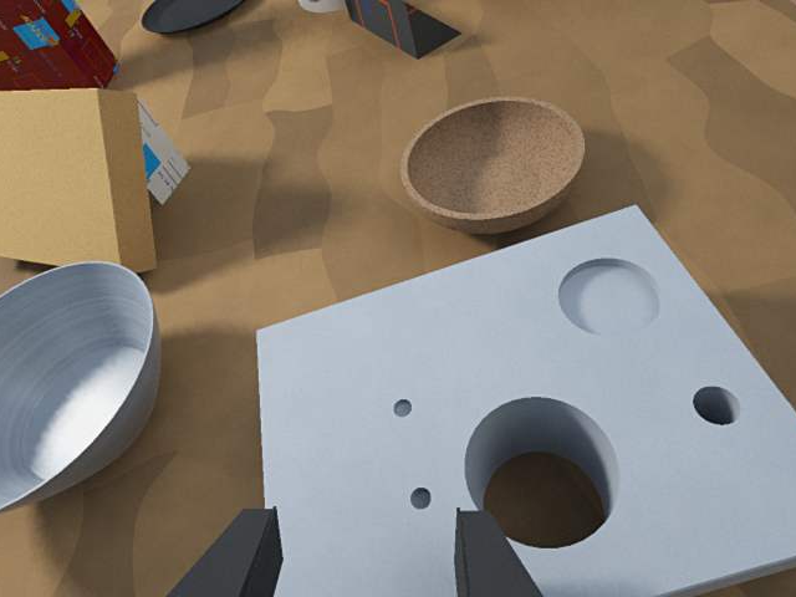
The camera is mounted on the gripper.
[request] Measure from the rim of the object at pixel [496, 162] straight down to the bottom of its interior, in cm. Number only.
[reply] 2.4
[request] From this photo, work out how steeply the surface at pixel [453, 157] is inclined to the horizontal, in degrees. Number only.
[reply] 34
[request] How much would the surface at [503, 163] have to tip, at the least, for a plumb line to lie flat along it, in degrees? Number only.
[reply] 90
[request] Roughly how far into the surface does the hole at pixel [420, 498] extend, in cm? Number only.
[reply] 0.6
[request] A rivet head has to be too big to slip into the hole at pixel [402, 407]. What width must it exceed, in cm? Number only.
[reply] 0.6
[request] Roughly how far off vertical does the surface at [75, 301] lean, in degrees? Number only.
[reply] 31
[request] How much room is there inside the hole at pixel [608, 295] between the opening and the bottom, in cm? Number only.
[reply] 0.4
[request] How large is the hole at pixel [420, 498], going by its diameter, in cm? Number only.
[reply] 0.6
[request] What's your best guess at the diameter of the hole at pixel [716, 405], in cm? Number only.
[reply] 1.1
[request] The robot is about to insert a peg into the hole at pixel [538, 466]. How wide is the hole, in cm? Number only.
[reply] 4.1
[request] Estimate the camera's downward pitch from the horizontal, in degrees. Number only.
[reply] 52
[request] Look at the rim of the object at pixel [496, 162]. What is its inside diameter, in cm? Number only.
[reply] 8.4
